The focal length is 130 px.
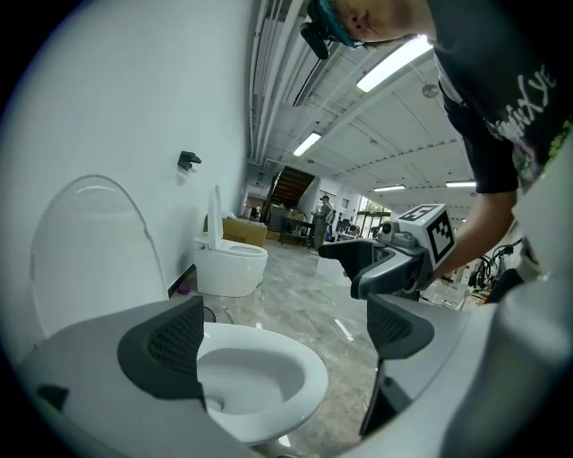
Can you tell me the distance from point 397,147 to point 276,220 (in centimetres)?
409.7

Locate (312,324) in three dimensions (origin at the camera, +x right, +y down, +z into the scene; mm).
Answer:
(196, 826, 1030)

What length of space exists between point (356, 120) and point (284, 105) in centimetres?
143.8

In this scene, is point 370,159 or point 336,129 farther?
point 370,159

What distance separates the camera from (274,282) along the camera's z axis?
168.2 cm

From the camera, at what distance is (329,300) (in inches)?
58.92

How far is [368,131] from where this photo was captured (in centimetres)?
216.9

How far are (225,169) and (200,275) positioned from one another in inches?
68.30

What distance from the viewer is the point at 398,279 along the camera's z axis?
11.6 centimetres

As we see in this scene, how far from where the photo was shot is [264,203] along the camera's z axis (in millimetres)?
5105

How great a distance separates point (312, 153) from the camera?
3.761 m

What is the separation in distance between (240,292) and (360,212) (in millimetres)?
5158

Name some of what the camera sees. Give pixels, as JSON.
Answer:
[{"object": "bowl", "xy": [260, 385]}]

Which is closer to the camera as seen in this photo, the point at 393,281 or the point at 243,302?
the point at 393,281

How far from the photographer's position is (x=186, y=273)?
1171 millimetres

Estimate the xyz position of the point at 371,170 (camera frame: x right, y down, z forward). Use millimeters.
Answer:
(2516, -1852, 3595)

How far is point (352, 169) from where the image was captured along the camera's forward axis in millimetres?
4087

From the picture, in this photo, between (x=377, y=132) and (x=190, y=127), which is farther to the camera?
(x=377, y=132)
